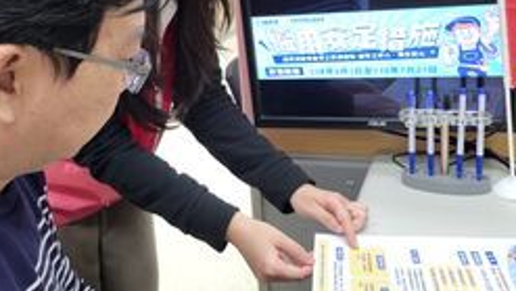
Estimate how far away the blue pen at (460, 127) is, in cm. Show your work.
Opposite edges: (463, 78), (458, 177)
Physical size across the line of sight ~ 15.3 cm
Size in pixels = sqrt((463 - 458)**2 + (177 - 78)**2) = 99 px
Focal length ~ 630 px
Distance = focal length * physical size / size in pixels = 630 * 15.3 / 99 = 97.4 cm
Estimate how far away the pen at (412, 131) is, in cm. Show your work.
Opposite edges: (412, 87), (412, 174)
Physical size across the line of sight ~ 13.8 cm
Size in pixels = 174 - 87 = 87 px
Distance = focal length * physical size / size in pixels = 630 * 13.8 / 87 = 99.9 cm
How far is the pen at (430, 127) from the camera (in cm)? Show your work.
Opposite edges: (431, 89), (430, 175)
Physical size across the line of sight ~ 13.6 cm
Size in pixels = sqrt((431 - 430)**2 + (175 - 89)**2) = 86 px
Distance = focal length * physical size / size in pixels = 630 * 13.6 / 86 = 99.6 cm
